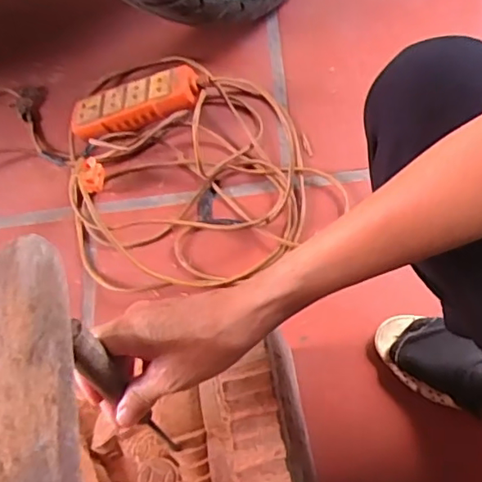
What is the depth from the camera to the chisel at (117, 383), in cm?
39.2
